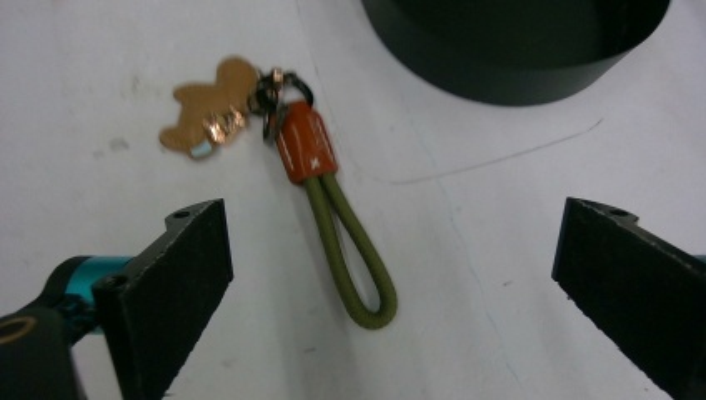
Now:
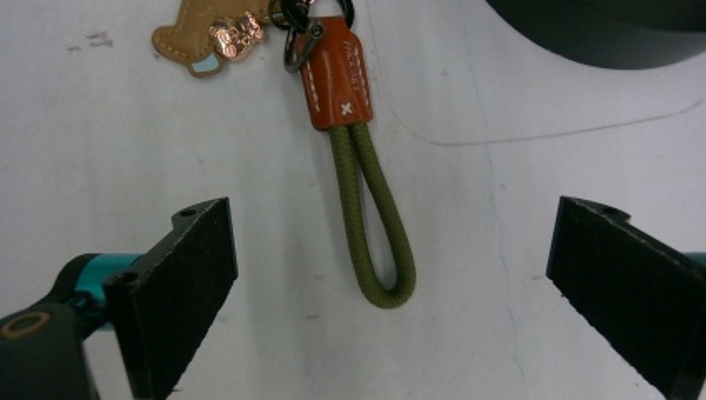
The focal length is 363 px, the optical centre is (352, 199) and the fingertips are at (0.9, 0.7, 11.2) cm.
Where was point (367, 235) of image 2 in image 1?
[347, 266]
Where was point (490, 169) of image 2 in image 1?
[444, 196]
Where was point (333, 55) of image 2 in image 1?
[300, 127]
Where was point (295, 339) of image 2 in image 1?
[296, 374]
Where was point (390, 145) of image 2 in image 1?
[357, 190]
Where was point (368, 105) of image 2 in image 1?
[333, 159]
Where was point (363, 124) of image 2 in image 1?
[331, 174]
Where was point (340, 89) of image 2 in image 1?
[308, 149]
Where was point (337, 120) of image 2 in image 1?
[308, 173]
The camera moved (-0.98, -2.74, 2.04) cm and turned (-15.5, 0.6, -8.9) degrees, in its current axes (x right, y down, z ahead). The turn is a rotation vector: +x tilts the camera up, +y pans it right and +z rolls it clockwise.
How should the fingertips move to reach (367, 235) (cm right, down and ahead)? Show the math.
Same point in image 1: (347, 266)
Lens distortion: small
Without the rotation = (347, 266) rotated by (15.5, -0.6, 8.9) degrees = (341, 166)
Shift in y = 166 - 235 = -69 px
Pixels from centre = 166 - 199 = -33 px
Depth = (focal length · move down - pixels from centre · move ahead) / shift = (363 · (-2.74) - (-33) · 2.04) / (-69) = (-994.62 - (-67.32)) / (-69) = -927.3 / (-69) = 13.4 cm
Right of the camera = (x - centre x) · depth / focal length = (367 - 352) · 13.4 / 363 = 0.6 cm
Down from the camera = (y - centre y) · depth / focal length = (235 - 199) · 13.4 / 363 = 1.3 cm
From the fingertips = (right, down, depth) - fingertips = (0.6, 1.3, 13.4) - (0.9, 0.7, 11.2) = (-0.3, 0.6, 2.2) cm
Between the fingers? no
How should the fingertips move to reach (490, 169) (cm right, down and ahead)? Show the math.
Same point in image 1: (444, 196)
Lens distortion: small
Without the rotation = (444, 196) rotated by (15.5, -0.6, 8.9) degrees = (450, 110)
Shift in y = 110 - 169 = -59 px
Pixels from centre = 110 - 199 = -89 px
Depth = (focal length · move down - pixels from centre · move ahead) / shift = (363 · (-2.74) - (-89) · 2.04) / (-59) = (-994.62 - (-181.56)) / (-59) = -813.06 / (-59) = 13.8 cm
Right of the camera = (x - centre x) · depth / focal length = (490 - 352) · 13.8 / 363 = 5.2 cm
Down from the camera = (y - centre y) · depth / focal length = (169 - 199) · 13.8 / 363 = -1.1 cm
From the fingertips = (right, down, depth) - fingertips = (5.2, -1.1, 13.8) - (0.9, 0.7, 11.2) = (4.3, -1.8, 2.6) cm
Between the fingers? no
